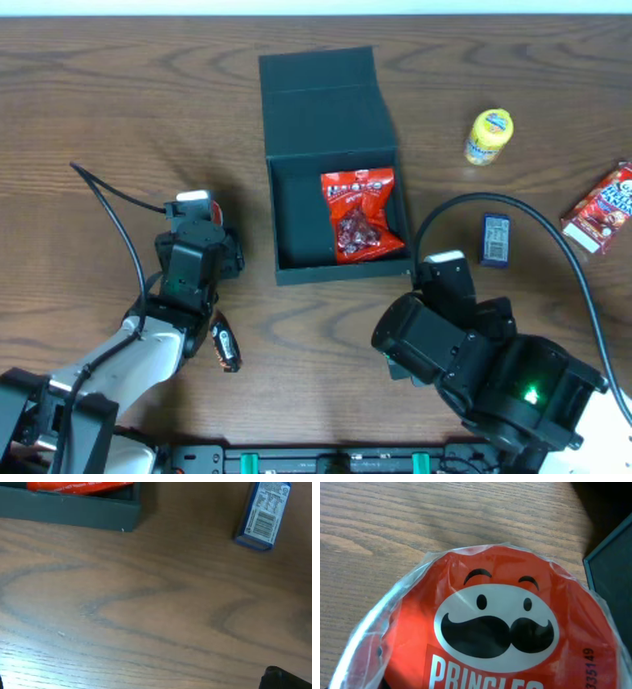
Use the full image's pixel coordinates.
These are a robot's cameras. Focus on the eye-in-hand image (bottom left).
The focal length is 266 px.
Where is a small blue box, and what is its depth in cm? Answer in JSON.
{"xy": [265, 510], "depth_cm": 27.7}
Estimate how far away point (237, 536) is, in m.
0.283
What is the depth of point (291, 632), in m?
0.296
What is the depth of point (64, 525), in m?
0.278
